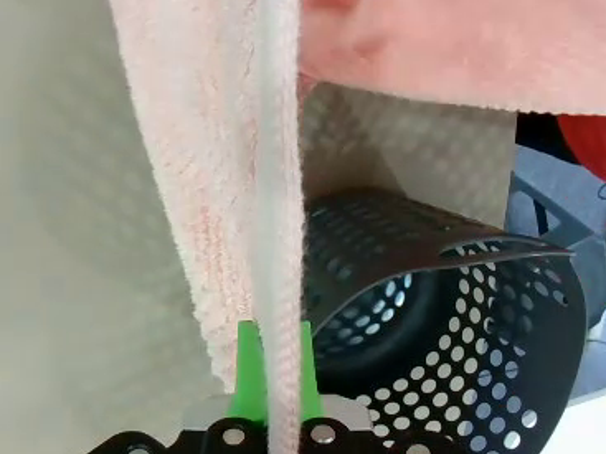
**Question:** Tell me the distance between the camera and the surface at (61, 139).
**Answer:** 17.3 inches from the camera.

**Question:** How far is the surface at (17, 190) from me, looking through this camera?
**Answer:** Close to 17.4 inches.

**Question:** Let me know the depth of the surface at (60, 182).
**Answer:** Looks like 17.7 inches.

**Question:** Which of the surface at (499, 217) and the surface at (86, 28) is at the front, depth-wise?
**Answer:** The surface at (86, 28), I think.

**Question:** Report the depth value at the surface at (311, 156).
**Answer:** Its depth is about 20.0 inches.

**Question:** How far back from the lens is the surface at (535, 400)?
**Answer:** Roughly 17.9 inches from the viewpoint.

